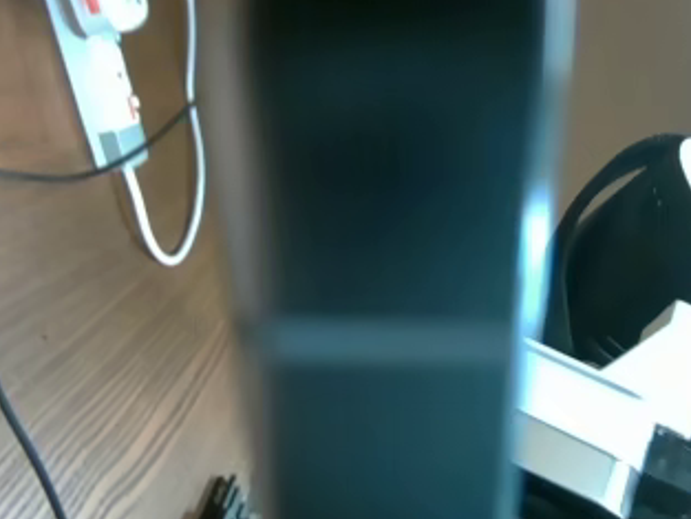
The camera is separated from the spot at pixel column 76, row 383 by 50.4 centimeters.
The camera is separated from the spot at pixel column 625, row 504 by 12.8 centimeters.
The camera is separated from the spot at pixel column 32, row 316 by 47.0 centimeters.
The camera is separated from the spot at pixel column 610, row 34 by 84.6 centimeters.
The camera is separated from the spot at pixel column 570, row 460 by 12.7 centimeters.
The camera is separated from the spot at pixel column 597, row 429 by 12.7 centimeters.
